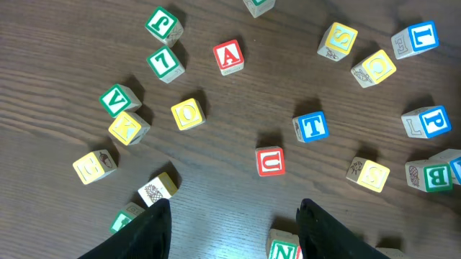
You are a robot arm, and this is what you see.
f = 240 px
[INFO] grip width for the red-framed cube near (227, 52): 30 millimetres
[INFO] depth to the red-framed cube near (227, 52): 270 millimetres
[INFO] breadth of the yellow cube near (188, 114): 33 millimetres
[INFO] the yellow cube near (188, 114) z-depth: 273 millimetres
